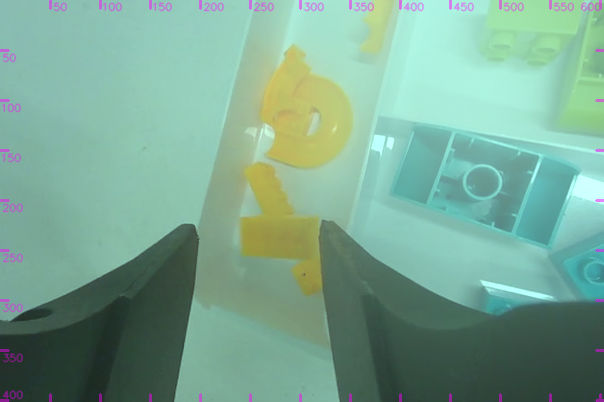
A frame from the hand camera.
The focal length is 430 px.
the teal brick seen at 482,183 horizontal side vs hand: right
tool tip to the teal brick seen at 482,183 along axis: 18 millimetres
